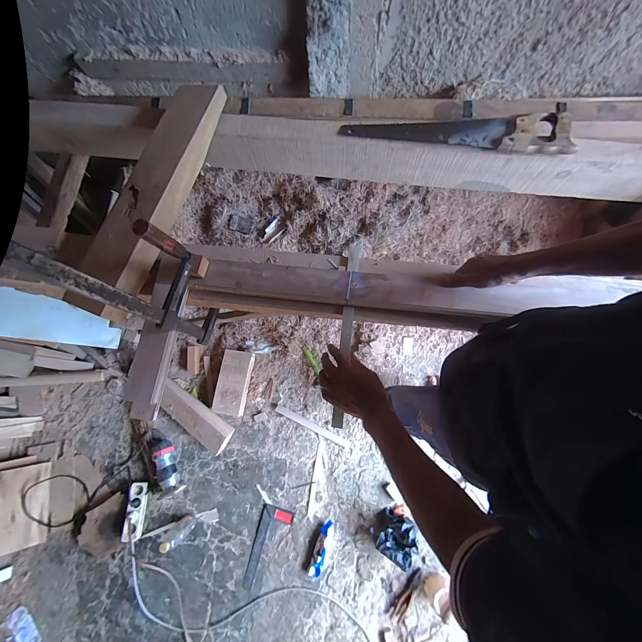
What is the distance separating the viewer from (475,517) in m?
0.341

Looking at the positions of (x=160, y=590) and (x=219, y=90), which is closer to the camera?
(x=219, y=90)

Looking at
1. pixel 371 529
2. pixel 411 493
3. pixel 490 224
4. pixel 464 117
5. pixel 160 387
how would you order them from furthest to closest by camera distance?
pixel 490 224, pixel 371 529, pixel 464 117, pixel 160 387, pixel 411 493

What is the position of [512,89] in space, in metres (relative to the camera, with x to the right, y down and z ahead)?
(0.528, -0.637, 0.793)

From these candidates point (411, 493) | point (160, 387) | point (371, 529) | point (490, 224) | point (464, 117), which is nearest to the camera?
point (411, 493)

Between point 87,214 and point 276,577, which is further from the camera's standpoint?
point 87,214

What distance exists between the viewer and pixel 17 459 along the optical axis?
46.26 inches

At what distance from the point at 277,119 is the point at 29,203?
44.37 inches

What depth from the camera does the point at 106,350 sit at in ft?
4.199

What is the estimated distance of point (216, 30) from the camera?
741 mm

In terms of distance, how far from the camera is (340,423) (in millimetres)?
568

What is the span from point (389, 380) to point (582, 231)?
114.9 centimetres

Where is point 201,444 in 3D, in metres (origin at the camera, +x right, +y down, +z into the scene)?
(-0.503, 0.522, 1.213)

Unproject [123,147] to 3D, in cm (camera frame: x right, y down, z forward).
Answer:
(-55.9, -49.2, 81.7)

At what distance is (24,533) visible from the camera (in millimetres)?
1117

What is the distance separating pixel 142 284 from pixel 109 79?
73.5cm

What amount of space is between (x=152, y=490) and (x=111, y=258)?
1.038 m

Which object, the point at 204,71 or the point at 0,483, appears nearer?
the point at 204,71

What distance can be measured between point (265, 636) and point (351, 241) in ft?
4.901

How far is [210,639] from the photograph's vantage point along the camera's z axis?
3.474ft

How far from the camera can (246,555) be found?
1.113 m

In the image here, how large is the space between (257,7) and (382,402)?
0.952m

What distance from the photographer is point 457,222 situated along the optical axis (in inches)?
45.17
